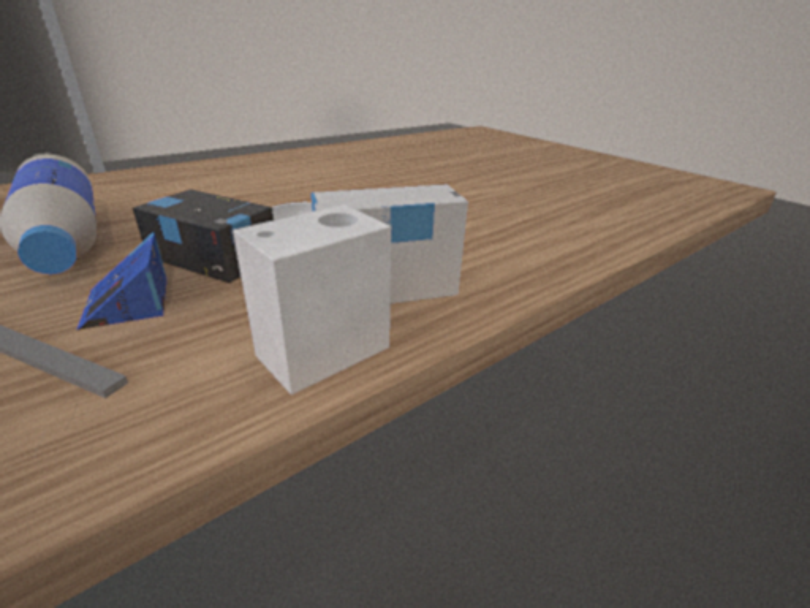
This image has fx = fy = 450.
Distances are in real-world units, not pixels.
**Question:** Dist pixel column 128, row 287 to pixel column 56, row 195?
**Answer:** about 11.8 centimetres

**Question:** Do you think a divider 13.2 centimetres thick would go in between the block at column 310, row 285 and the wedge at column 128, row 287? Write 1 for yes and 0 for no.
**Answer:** 0

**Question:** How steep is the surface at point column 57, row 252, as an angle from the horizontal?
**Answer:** about 90 deg

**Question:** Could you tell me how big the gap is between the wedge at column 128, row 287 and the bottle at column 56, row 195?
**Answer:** about 1.8 centimetres

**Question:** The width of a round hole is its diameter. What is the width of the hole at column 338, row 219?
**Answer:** about 2.0 centimetres

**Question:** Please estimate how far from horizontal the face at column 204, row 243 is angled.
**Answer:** about 90 deg

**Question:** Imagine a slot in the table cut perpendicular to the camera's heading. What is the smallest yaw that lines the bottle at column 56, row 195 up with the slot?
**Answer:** about 58 deg

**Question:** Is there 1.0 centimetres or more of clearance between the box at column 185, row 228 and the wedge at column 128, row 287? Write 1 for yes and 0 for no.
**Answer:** 1

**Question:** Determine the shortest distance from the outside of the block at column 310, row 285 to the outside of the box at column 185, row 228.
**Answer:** about 8.8 centimetres

